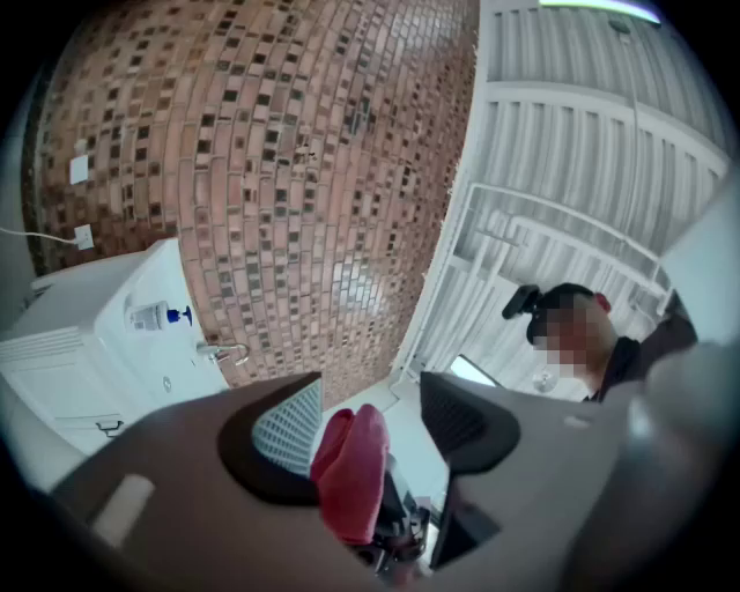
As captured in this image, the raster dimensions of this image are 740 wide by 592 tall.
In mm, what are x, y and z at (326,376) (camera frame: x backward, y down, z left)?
(-1399, 740, 399)

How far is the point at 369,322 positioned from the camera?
54.84 inches

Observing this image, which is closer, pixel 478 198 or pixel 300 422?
pixel 300 422

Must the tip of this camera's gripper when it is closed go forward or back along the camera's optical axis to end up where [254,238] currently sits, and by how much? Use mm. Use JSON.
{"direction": "forward", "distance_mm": 512}

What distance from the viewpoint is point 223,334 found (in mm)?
698

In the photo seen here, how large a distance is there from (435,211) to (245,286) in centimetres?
133.3

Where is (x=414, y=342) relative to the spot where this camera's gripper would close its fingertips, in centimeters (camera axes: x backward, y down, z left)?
(-181.1, 53.7, -47.0)

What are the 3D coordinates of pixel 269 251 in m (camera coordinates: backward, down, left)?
(-0.686, -0.174, 0.447)

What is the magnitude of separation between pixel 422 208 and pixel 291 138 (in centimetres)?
91.9

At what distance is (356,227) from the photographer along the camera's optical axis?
0.904m

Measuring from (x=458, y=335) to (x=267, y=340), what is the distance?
5.607 ft

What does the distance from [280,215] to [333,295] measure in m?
0.538

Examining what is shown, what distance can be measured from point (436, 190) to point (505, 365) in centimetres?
191.0

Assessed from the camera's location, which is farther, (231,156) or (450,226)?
(450,226)

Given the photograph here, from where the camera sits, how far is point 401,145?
0.796m

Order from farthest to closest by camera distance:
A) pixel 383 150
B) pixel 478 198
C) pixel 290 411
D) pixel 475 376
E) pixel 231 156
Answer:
1. pixel 478 198
2. pixel 475 376
3. pixel 383 150
4. pixel 231 156
5. pixel 290 411

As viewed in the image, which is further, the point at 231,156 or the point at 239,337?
the point at 239,337

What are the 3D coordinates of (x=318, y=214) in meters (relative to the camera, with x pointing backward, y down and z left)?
(-0.744, -0.354, 0.249)

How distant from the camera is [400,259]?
1264mm

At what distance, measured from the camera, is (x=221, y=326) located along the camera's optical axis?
0.677 meters

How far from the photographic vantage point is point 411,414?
1910mm

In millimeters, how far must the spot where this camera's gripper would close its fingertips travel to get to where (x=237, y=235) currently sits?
762

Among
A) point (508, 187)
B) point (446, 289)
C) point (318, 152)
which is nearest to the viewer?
point (318, 152)

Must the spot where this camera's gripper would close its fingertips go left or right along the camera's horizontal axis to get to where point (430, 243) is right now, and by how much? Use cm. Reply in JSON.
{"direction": "right", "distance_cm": 48.1}

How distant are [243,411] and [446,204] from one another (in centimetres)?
159.8

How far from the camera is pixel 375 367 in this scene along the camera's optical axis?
1899 mm

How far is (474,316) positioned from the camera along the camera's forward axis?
1.492m
